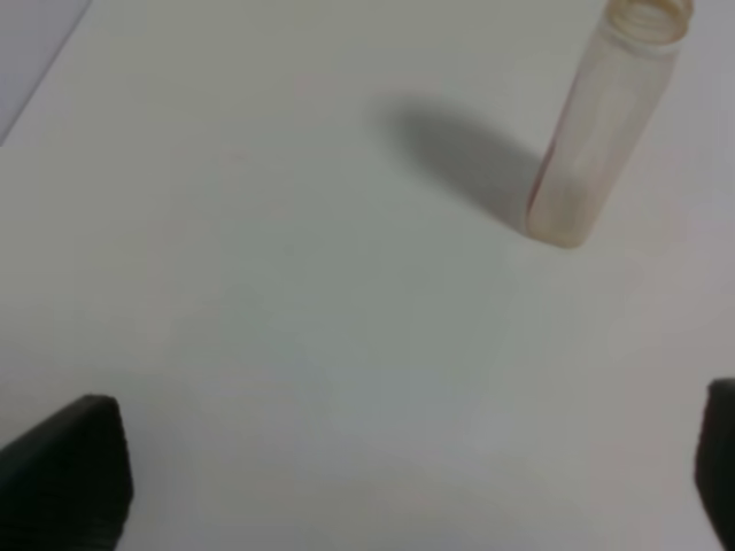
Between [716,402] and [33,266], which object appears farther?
[33,266]

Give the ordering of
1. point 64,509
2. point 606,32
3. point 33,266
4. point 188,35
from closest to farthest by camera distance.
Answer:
point 64,509
point 606,32
point 33,266
point 188,35

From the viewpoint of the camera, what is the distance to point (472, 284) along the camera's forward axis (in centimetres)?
42.4

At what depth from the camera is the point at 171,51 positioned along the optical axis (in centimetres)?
51.7

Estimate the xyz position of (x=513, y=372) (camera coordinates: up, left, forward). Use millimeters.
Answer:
(-52, -79, 394)

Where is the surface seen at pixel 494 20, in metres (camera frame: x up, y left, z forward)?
(0.208, -0.097, 0.563)

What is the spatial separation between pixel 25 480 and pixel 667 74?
1.079 feet

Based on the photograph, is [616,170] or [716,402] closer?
[716,402]

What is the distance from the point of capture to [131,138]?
470mm

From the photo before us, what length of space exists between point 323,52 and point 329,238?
17.2 cm

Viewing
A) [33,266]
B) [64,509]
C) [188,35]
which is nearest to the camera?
[64,509]

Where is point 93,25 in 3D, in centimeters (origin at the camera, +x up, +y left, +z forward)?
(19.0, 21.0, 52.7)

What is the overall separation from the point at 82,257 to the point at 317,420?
0.174 metres

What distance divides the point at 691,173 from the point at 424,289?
0.707ft

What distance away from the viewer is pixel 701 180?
48.3cm

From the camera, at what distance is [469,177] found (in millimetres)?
470

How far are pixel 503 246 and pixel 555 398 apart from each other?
0.104m

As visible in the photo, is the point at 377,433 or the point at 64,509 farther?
the point at 377,433

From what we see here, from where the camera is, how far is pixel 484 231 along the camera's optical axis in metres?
0.446

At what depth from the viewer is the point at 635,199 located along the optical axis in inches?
18.49

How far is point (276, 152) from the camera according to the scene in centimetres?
47.1

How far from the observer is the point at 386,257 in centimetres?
43.1

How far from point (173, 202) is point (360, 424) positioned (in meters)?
0.188
